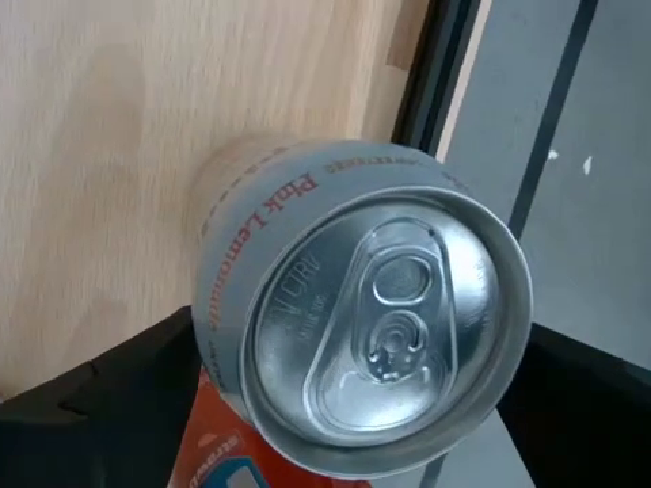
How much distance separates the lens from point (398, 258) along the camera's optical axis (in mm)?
77

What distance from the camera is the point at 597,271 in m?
1.581

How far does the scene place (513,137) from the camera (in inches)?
50.59

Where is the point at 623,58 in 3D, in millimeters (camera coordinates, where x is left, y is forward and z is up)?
(-908, 1384, 565)

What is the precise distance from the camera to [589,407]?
0.072m

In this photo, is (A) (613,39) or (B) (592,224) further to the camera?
(B) (592,224)

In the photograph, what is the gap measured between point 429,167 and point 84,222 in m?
0.134

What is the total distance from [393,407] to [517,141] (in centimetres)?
136.5

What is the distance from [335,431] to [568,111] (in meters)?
1.520

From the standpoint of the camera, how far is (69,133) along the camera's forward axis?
15.1 cm

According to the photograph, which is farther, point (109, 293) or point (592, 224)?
point (592, 224)

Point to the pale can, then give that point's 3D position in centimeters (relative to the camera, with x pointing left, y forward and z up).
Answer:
[347,312], at (-0.4, 7.7, -1.2)

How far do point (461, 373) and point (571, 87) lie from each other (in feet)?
4.931

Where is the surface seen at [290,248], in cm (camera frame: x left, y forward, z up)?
(0.6, 7.1, -0.1)

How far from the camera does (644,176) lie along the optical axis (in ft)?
5.127

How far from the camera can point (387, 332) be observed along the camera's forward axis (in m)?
0.080

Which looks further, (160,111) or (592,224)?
(592,224)

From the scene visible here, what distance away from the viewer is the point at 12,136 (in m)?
0.144
